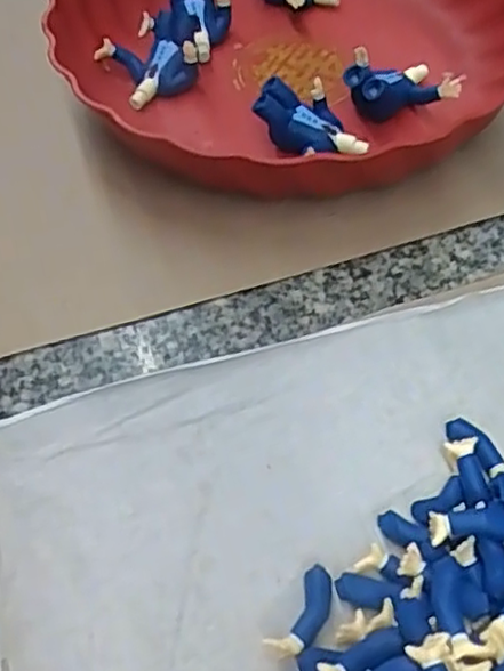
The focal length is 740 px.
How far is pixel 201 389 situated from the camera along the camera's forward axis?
0.288 meters

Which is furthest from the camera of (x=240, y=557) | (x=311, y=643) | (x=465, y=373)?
(x=465, y=373)

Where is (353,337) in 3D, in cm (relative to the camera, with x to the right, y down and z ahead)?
(4.1, 0.1, 29.6)

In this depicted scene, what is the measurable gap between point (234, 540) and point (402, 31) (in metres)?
0.299

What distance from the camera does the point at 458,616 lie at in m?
0.228

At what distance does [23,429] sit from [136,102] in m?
0.182

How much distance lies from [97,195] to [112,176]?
12mm

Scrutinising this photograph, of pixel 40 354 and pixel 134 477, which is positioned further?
pixel 40 354

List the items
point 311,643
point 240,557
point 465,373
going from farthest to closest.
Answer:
point 465,373 > point 240,557 > point 311,643

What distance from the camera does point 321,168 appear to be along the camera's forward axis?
0.954 feet

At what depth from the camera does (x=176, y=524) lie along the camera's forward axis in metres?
0.266

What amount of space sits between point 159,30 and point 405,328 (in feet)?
0.711

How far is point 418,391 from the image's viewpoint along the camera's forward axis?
0.284 m

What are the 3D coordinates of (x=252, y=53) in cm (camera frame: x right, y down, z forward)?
(0.0, -15.7, 40.3)

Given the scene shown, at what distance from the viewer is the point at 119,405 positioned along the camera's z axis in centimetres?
28.9

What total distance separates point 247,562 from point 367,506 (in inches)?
1.77

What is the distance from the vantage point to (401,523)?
25.5 centimetres

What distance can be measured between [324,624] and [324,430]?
0.068 m

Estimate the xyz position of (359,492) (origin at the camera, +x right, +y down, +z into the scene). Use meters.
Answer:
(0.038, 0.055, 0.267)

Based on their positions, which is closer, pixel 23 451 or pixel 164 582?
pixel 164 582

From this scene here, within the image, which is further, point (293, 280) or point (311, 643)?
point (293, 280)

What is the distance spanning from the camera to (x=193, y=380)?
0.952 feet

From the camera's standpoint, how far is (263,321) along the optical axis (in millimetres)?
308
